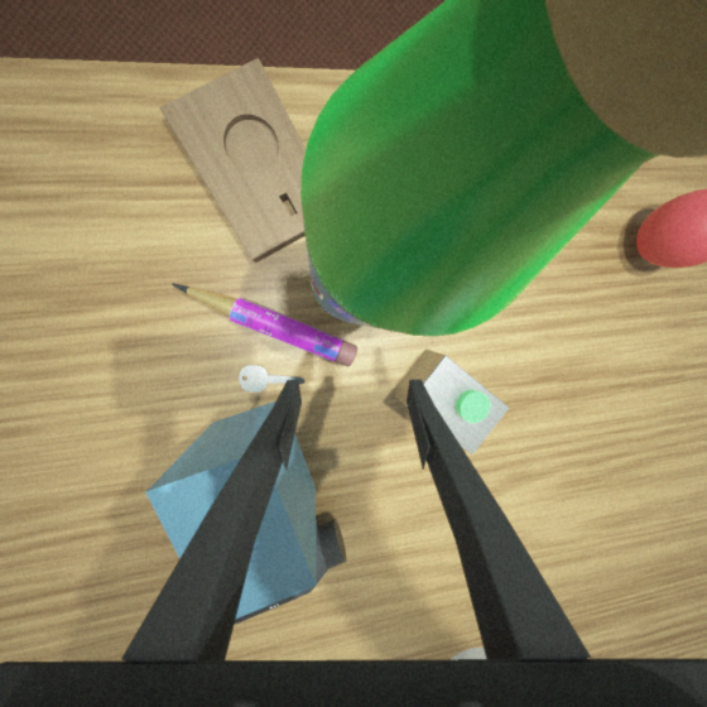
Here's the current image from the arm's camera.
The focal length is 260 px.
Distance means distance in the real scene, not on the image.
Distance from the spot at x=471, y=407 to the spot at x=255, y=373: 16.1cm
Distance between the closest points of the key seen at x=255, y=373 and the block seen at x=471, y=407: 7.3cm
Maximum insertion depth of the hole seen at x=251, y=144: 0.5cm
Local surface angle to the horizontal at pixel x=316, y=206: 61 deg
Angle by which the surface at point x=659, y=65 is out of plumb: 0 deg
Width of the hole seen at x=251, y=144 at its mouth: 3.5cm
